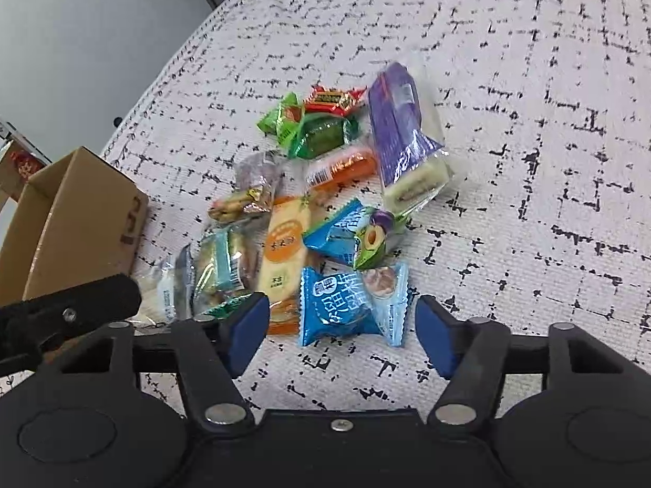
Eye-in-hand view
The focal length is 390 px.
> Depth reading at the cardboard box at (78, 219)?
285 millimetres
> Tell me if the green snack packet at (320, 134) is wider than 32 millimetres. True or false?
True
> Taking depth into account, what's the distance between the green snack packet at (320, 134) and the cardboard box at (78, 219)?
221 millimetres
